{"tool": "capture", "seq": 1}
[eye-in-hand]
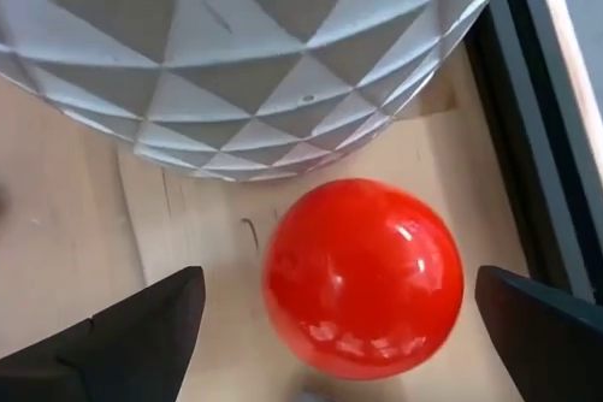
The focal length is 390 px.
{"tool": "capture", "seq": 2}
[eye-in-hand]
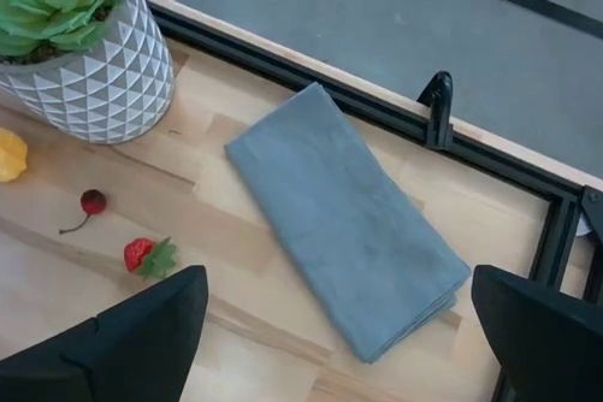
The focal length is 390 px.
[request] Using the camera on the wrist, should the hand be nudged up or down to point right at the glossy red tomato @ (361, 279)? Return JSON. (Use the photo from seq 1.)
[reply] {"answer": "up"}
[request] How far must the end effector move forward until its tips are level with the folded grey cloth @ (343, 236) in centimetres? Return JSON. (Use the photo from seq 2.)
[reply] {"answer_cm": 23.8}
